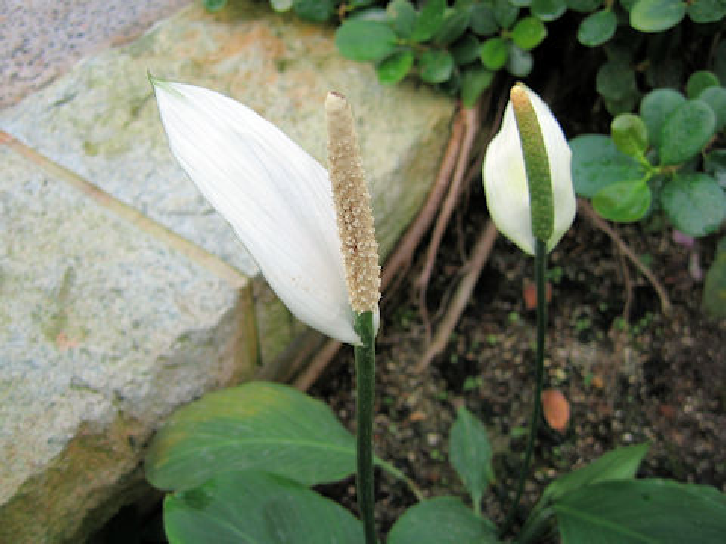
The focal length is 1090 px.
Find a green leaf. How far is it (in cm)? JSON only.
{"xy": [251, 438], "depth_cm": 62.0}
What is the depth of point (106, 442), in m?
0.590
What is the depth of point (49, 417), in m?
0.570
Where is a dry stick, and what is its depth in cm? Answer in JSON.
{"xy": [460, 295], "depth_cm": 77.4}
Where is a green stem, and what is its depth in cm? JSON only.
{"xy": [540, 374], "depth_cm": 53.8}
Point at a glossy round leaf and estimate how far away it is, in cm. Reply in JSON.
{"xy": [599, 165], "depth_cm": 63.0}
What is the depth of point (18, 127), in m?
0.677
